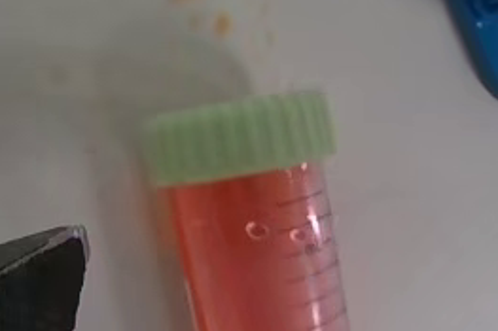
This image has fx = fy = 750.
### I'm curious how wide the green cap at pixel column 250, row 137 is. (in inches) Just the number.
0.5

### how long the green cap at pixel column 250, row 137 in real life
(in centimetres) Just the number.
3.2

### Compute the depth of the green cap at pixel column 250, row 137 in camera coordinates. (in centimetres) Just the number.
12.1

